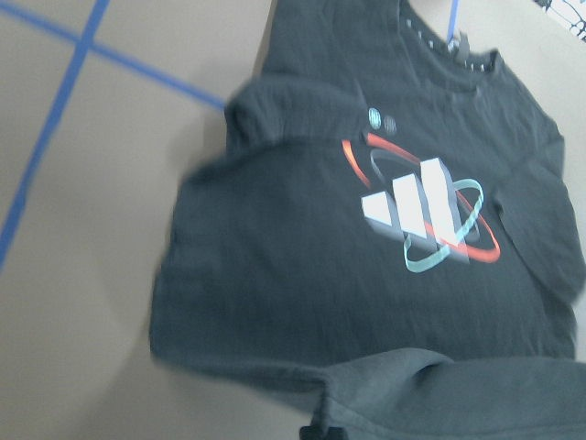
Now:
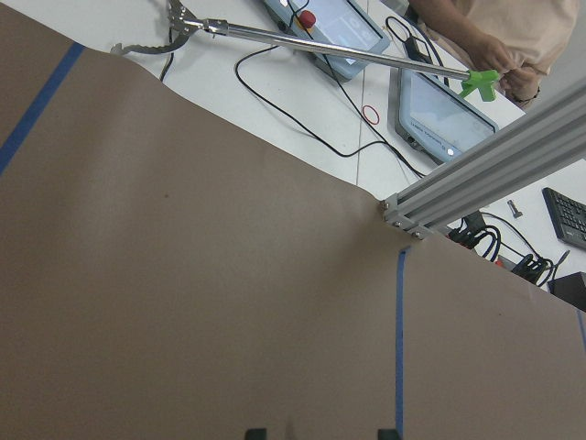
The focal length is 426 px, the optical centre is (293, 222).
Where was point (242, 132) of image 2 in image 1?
out of view
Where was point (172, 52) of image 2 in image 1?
out of view
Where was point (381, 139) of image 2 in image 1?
out of view
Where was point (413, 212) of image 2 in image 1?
out of view
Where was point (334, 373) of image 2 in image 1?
[396, 44]
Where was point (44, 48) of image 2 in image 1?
out of view
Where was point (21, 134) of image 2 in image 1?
out of view
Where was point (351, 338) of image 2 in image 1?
[411, 25]
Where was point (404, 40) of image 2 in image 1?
out of view
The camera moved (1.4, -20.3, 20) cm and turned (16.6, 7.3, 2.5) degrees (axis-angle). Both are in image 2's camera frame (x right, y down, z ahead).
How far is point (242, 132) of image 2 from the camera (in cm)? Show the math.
In image 1: out of view, so can't triangulate
Depth ≈ 45.6 cm
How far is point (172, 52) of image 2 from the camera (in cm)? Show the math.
In image 1: out of view, so can't triangulate
Depth ≈ 59.0 cm
